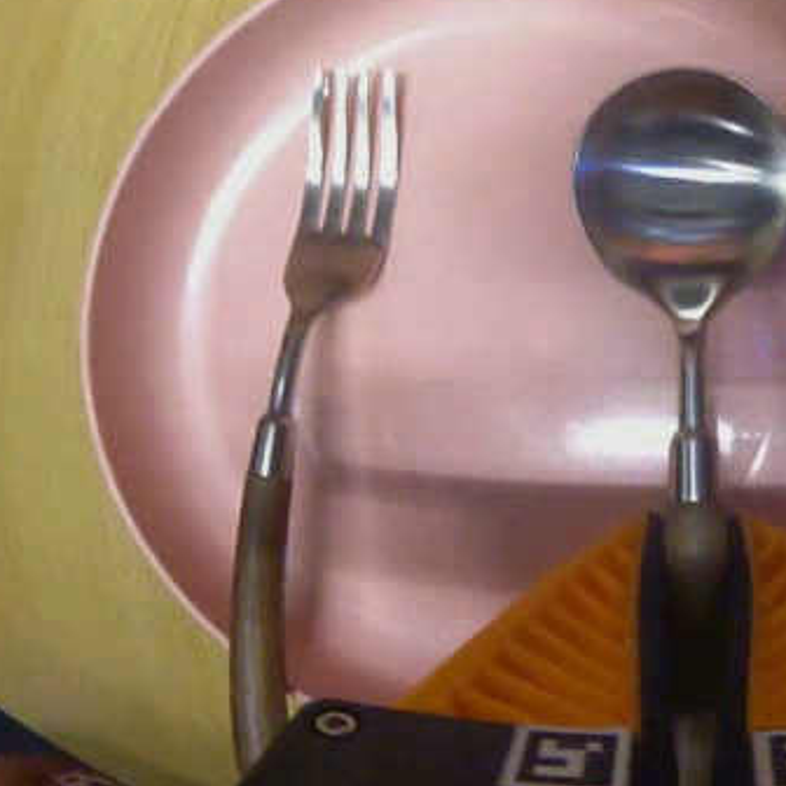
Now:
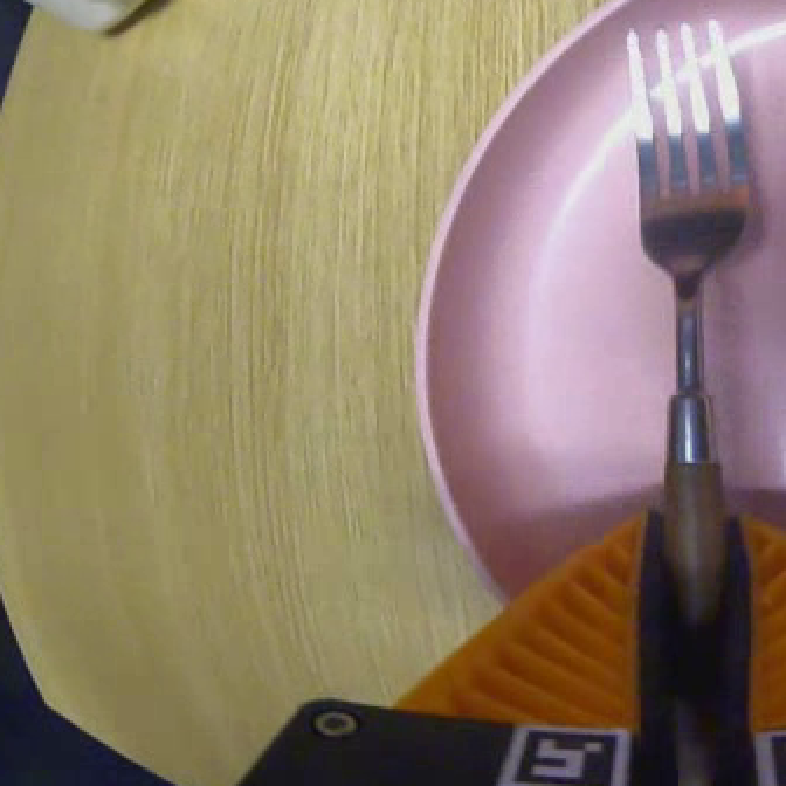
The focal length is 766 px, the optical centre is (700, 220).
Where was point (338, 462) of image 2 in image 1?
[44, 362]
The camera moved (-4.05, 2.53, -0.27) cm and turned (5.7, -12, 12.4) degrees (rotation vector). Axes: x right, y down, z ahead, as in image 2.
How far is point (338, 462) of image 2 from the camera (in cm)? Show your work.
Match in image 1: (44, 362)
Lens distortion: too large to triangulate
Estimated depth ≈ 20.5 cm
